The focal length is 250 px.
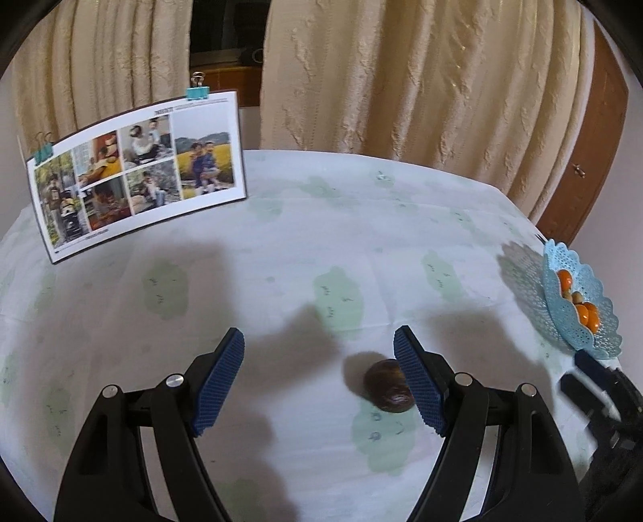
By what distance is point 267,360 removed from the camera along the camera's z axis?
161 millimetres

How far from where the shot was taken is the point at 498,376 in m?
0.161

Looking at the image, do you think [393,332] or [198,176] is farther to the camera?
[198,176]

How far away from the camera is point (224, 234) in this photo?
24.7 cm

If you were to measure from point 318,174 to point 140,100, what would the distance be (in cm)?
44.1

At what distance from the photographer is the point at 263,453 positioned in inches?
4.50

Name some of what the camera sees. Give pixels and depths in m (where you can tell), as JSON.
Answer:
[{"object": "dark brown fruit", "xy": [388, 386], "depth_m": 0.131}, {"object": "table", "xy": [321, 224], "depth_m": 0.276}, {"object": "blue lace basket", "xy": [563, 313]}, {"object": "photo collage card", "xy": [140, 176], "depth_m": 0.212}]

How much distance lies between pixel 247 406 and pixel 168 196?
239 millimetres

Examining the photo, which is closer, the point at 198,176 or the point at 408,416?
the point at 408,416

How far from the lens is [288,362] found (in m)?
0.163

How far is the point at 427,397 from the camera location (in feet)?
0.242

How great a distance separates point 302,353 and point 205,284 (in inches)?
4.06

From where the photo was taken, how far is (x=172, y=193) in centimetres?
24.3

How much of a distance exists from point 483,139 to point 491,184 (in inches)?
7.53

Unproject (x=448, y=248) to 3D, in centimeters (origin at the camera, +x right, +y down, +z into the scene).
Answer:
(16.1, -2.0, 27.9)

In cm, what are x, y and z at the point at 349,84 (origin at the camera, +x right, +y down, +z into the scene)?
(6.4, -38.3, 42.0)

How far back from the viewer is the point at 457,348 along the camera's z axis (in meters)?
0.181

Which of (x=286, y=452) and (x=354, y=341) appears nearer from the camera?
(x=286, y=452)
